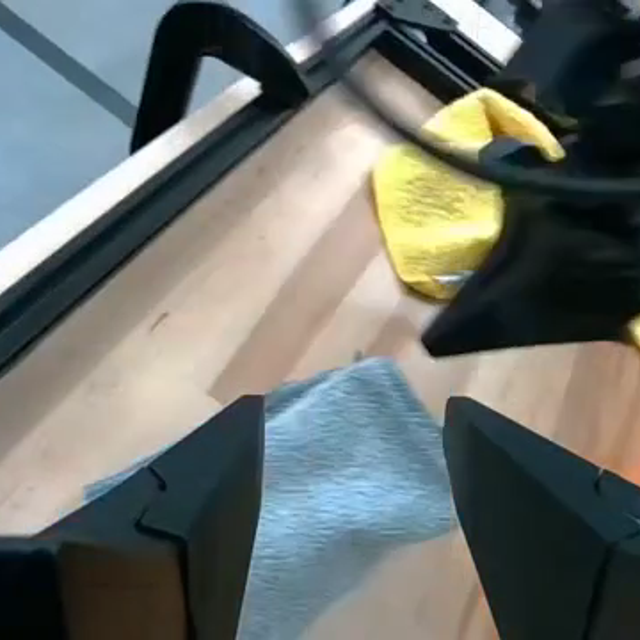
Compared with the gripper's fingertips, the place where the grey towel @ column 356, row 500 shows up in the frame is lower.
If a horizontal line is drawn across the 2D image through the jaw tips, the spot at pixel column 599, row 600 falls below it.
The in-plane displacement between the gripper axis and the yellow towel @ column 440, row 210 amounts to 2.7 inches to the right and 0.0 inches up.
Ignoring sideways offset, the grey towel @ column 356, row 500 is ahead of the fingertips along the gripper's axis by 4.6 inches.
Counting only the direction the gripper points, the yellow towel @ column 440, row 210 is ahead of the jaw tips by 10.3 inches.
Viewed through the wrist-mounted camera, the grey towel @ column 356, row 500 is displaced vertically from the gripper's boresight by 4.1 inches down.
